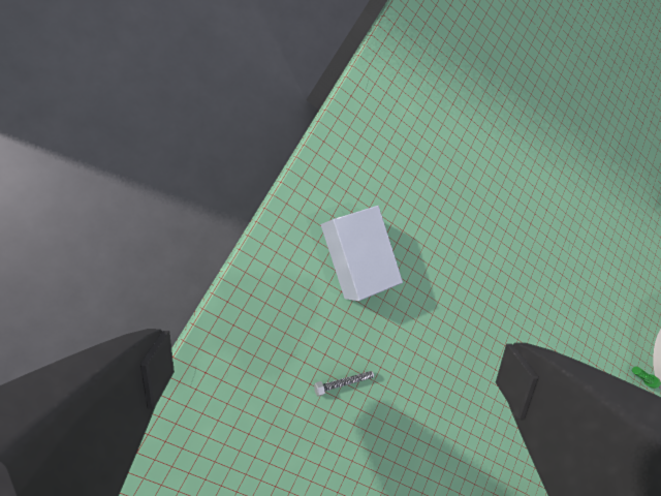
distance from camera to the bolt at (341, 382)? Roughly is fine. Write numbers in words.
Nineteen centimetres

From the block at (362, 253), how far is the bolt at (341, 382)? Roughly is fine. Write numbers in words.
Seven centimetres

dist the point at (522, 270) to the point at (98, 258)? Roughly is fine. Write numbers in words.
Ninety-four centimetres

